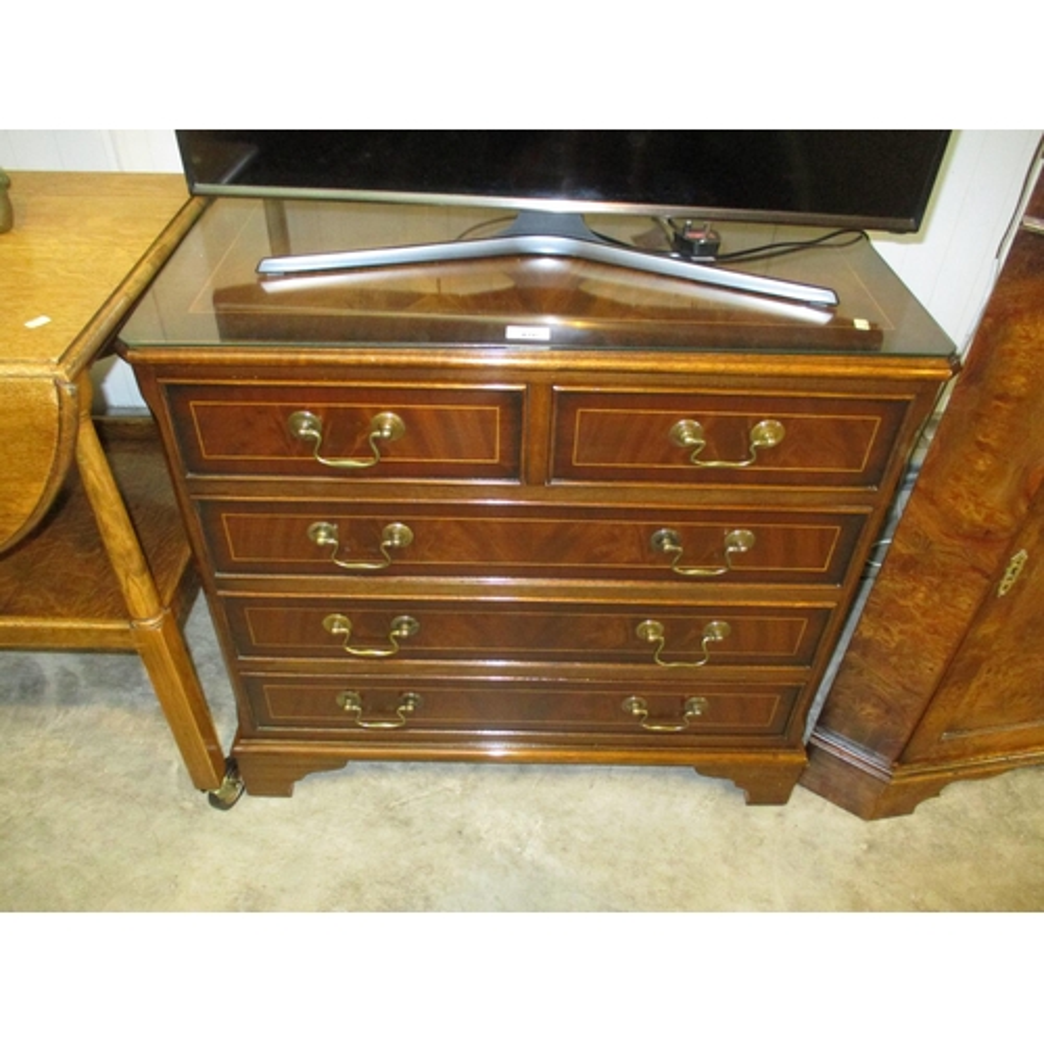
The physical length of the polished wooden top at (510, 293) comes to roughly 73.1 cm.
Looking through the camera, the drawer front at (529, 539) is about 108.2 cm away.
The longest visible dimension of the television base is 56.7 cm.
